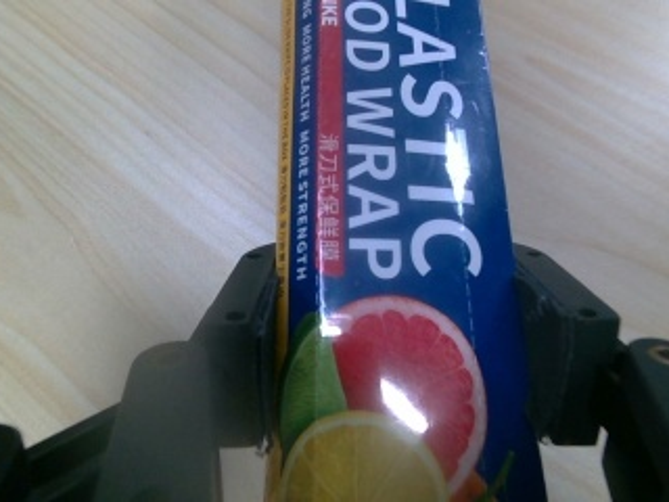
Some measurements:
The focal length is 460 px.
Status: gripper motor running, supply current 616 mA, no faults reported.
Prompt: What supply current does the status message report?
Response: 616 mA

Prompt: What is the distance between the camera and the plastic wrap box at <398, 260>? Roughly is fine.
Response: 7 centimeters

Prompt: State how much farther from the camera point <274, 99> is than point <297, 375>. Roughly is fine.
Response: 10 centimeters

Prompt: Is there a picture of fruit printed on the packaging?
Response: Yes, there is.

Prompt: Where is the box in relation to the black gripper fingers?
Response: The box is between the two black gripper fingers.

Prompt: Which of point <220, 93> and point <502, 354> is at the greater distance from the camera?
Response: point <220, 93>

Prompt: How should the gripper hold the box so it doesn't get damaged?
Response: Grip it gently and evenly on both sides so the packaging isn't crushed.

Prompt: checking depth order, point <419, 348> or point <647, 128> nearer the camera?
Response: point <419, 348>

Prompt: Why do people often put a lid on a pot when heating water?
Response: A lid keeps the heat in, so the water boils sooner.

